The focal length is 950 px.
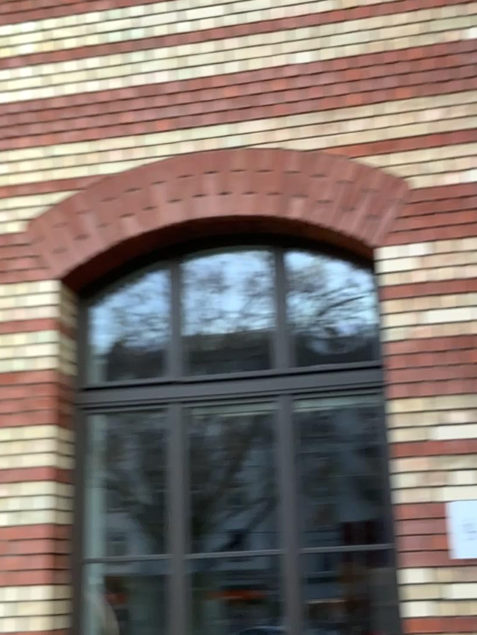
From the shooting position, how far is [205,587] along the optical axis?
4.68 meters

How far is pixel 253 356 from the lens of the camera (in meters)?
4.99

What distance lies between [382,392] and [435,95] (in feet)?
5.05

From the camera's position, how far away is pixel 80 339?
4950 millimetres

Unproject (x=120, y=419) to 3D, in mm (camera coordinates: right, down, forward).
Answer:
(-614, 530, 4956)

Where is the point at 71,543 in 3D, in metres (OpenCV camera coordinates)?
(-0.81, 1.10, 4.64)

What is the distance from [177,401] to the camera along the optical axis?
492 cm

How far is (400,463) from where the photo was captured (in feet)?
14.5

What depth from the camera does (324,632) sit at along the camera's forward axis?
4526 mm

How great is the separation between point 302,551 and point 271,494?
321 mm

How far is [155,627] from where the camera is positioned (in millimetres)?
4641

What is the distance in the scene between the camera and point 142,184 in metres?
5.02

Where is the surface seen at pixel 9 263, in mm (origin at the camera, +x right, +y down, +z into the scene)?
(-1203, -281, 5035)

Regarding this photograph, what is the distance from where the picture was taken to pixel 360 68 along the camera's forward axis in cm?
497
